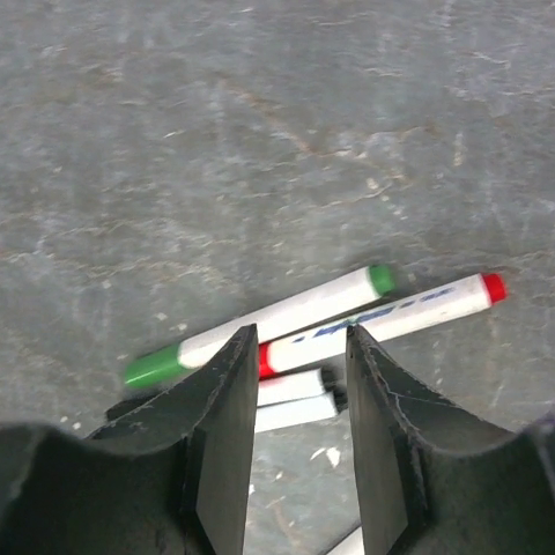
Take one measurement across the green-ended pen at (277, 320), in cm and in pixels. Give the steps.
True size ≈ 12.1 cm
Opposite edges: (126, 381), (390, 275)
Apparent size = √((390 - 126)² + (381 - 275)²) = 284 px
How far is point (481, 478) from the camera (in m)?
0.04
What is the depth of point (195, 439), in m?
0.07
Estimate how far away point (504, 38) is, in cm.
17.4
